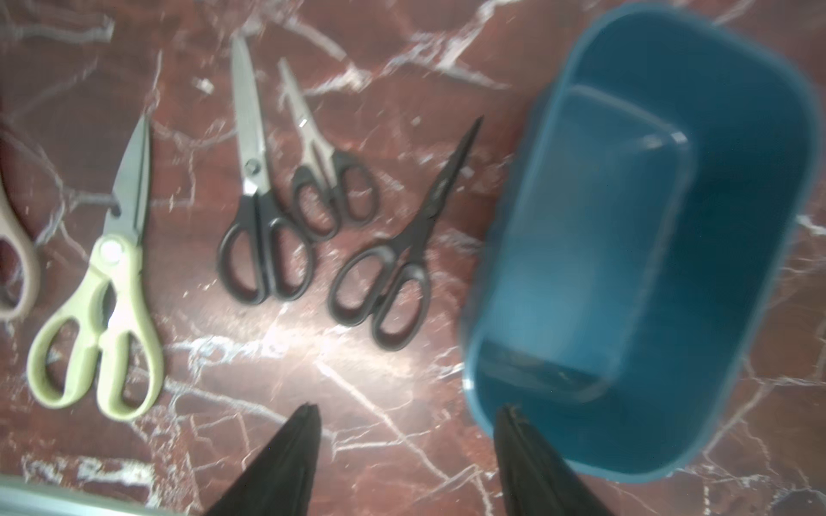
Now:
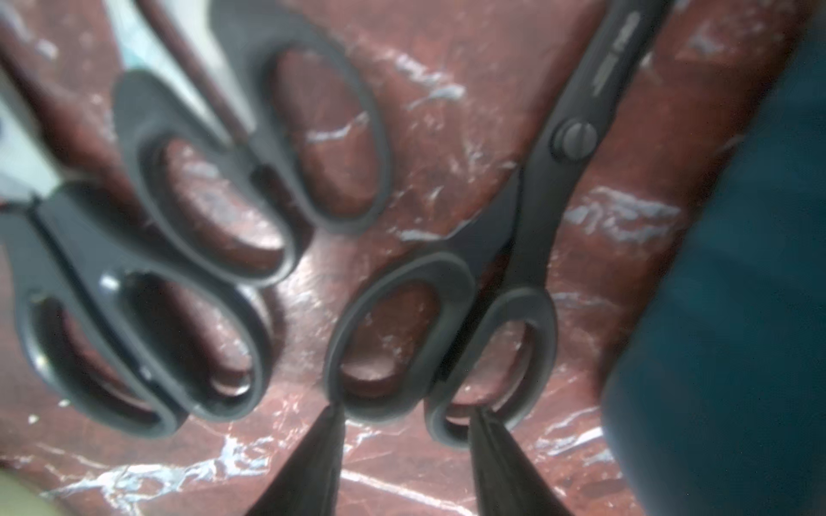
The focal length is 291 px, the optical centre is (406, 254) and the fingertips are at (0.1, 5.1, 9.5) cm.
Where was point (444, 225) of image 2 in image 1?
[392, 231]
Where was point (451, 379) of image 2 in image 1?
[383, 307]
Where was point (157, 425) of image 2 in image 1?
[254, 297]
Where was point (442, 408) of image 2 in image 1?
[377, 324]
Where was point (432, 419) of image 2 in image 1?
[372, 329]
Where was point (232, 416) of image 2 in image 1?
[288, 299]
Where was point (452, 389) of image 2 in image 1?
[383, 313]
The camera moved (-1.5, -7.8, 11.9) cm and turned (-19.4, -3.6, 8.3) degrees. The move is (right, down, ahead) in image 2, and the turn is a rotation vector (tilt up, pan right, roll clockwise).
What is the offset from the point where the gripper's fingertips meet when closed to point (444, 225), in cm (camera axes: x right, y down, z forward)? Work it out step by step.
Same point in image 1: (392, 231)
Lens distortion: small
With the camera's turn undone = (392, 231) rotated by (19.4, 3.6, -8.3) degrees = (399, 127)
Parallax in y = 127 - 225 = -98 px
Pixels from centre = 127 - 254 = -127 px
Depth = (focal length · move down - pixels from centre · move ahead) / parallax = (291 · (-7.8) - (-127) · 11.9) / (-98) = (-2269.8 - (-1511.3)) / (-98) = -758.5 / (-98) = 7.7 cm
Right of the camera = (x - centre x) · depth / focal length = (444 - 406) · 7.7 / 291 = 1.0 cm
Down from the camera = (y - centre y) · depth / focal length = (225 - 254) · 7.7 / 291 = -0.8 cm
From the fingertips = (right, down, depth) - fingertips = (1.0, -0.8, 7.7) - (0.1, 5.1, 9.5) = (0.9, -5.9, -1.8) cm
Between the fingers? no
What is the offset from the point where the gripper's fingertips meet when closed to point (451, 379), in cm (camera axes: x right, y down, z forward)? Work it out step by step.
Same point in image 1: (383, 307)
Lens distortion: small
With the camera's turn undone = (383, 307) rotated by (19.4, 3.6, -8.3) degrees = (402, 209)
Parallax in y = 209 - 379 = -170 px
Pixels from centre = 209 - 254 = -45 px
Depth = (focal length · move down - pixels from centre · move ahead) / parallax = (291 · (-7.8) - (-45) · 11.9) / (-170) = (-2269.8 - (-535.5)) / (-170) = -1734.3 / (-170) = 10.2 cm
Right of the camera ≈ 1.6 cm
Down from the camera ≈ 4.1 cm
From the fingertips = (right, down, depth) - fingertips = (1.6, 4.1, 10.2) - (0.1, 5.1, 9.5) = (1.5, -1.0, 0.7) cm
Between the fingers? maybe
